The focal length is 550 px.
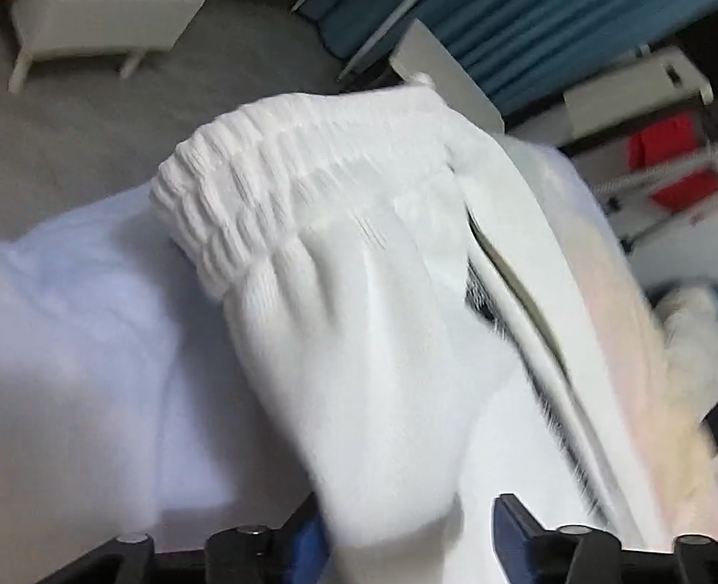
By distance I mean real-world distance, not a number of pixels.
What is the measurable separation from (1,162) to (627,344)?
117.6 cm

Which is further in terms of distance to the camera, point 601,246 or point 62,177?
point 62,177

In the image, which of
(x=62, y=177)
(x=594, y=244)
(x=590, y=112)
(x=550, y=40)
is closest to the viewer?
(x=594, y=244)

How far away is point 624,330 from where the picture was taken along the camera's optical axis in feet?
1.88

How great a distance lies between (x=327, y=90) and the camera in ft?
6.32

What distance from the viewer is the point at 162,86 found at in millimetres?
1380

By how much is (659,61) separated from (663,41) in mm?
310

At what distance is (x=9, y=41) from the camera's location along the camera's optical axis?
109.2 cm

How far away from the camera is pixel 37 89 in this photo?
43.30 inches

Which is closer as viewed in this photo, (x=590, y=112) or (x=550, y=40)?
(x=590, y=112)

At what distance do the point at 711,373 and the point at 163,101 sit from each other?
5.059 feet

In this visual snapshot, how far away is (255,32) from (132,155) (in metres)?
0.85

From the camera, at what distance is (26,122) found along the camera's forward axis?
1048mm

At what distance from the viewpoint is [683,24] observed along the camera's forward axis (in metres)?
1.44

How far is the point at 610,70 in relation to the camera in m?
1.45

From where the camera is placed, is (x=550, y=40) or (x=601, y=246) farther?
(x=550, y=40)

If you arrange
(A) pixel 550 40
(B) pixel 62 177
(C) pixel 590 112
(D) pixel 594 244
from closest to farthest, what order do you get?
1. (D) pixel 594 244
2. (B) pixel 62 177
3. (C) pixel 590 112
4. (A) pixel 550 40

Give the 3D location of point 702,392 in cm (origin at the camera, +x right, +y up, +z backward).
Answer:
(79.1, -21.0, -109.5)

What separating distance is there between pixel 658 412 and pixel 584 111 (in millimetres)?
1013

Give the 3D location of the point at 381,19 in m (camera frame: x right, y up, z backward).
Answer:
(0.059, 1.016, -1.892)

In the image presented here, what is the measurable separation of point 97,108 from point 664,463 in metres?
1.35

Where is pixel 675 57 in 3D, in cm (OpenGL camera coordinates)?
(83.1, 68.0, -124.8)

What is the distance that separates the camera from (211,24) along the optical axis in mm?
1652
